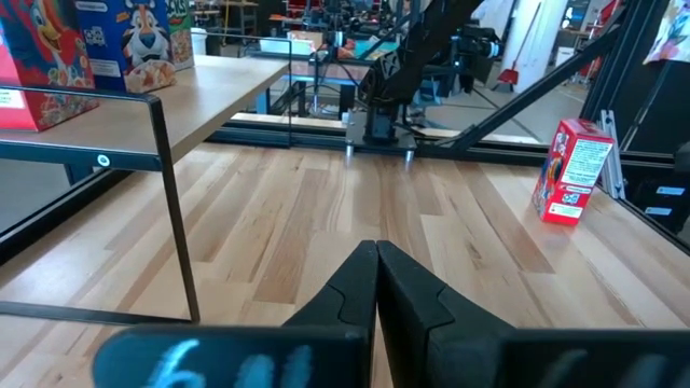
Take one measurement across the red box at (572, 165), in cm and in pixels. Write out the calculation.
Real size: about 13.2 cm
Endpoints: (548, 221), (591, 123)
Size in pixels = sqrt((591 - 548)^2 + (221 - 123)^2) = 107 px
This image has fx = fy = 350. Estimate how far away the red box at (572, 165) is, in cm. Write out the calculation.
Depth = focal length * real size / size in pixels = 350 * 13.2 / 107 = 43.2 cm
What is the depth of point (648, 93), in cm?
270.1
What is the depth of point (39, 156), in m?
0.208
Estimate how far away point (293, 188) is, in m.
0.503
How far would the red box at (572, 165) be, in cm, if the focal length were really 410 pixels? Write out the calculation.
Depth = focal length * real size / size in pixels = 410 * 13.2 / 107 = 50.6 cm
